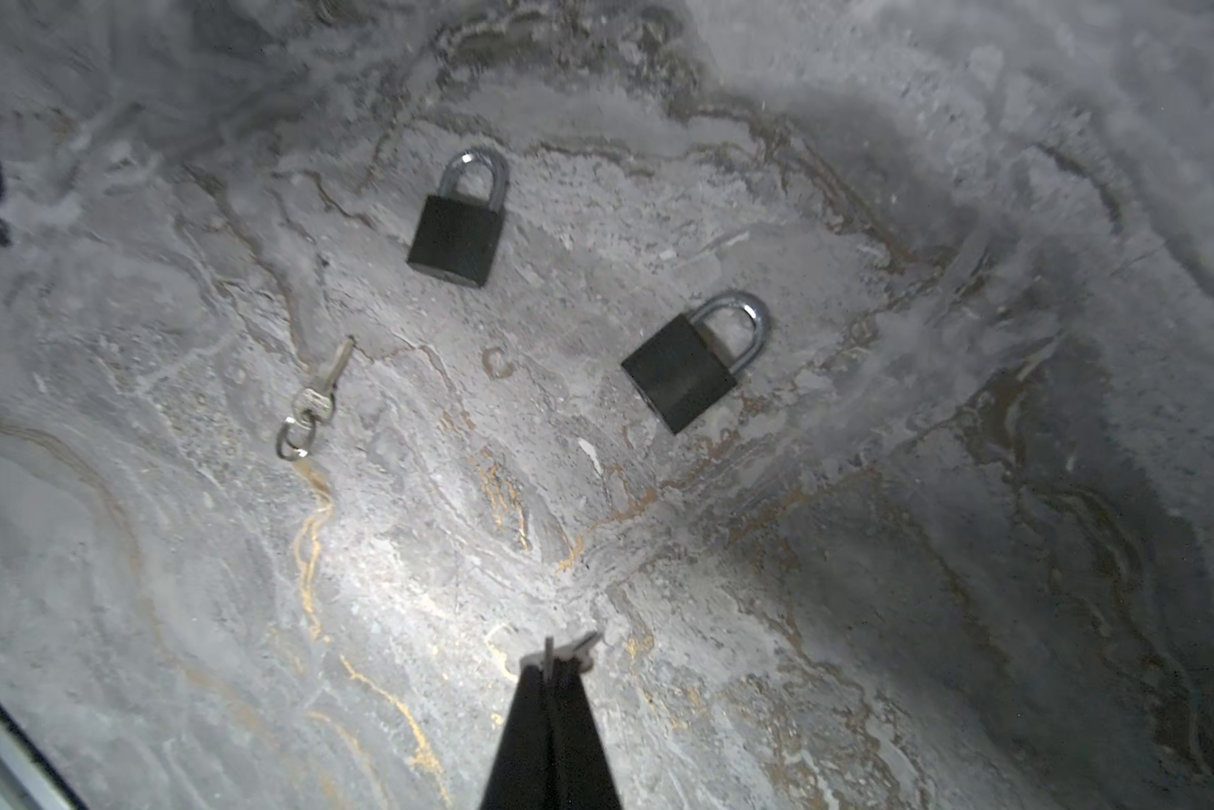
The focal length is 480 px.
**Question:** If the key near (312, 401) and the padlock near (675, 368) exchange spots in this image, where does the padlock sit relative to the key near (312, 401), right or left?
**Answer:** left

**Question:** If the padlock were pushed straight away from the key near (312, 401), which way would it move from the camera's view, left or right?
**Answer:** right

